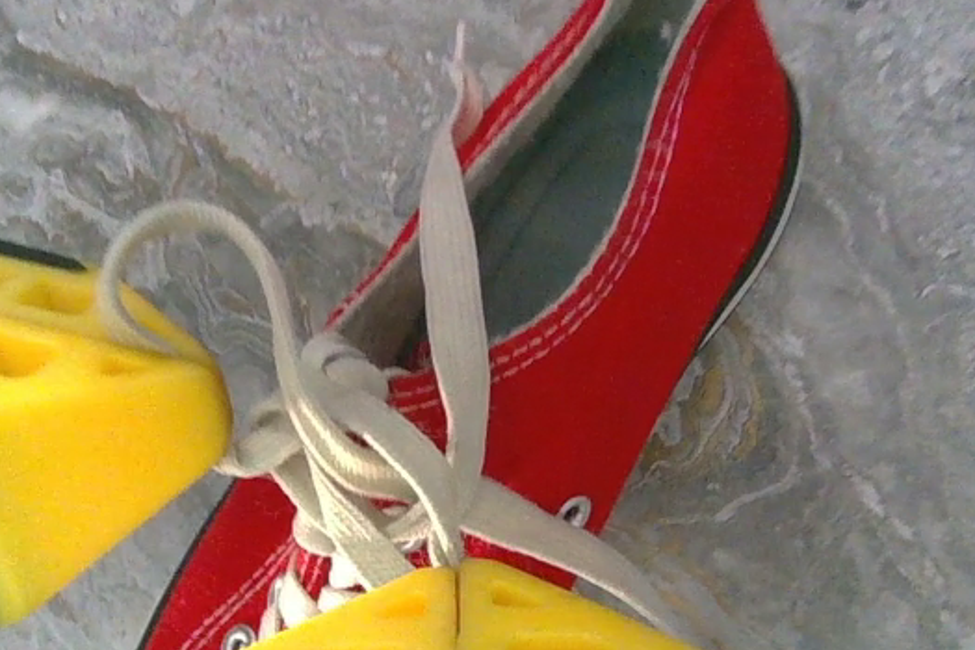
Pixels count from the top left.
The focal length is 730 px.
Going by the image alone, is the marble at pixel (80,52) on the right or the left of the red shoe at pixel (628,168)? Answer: left
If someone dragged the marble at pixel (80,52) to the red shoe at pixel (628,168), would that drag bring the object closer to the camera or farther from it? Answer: closer
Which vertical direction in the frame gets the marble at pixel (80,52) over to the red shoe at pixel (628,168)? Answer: down
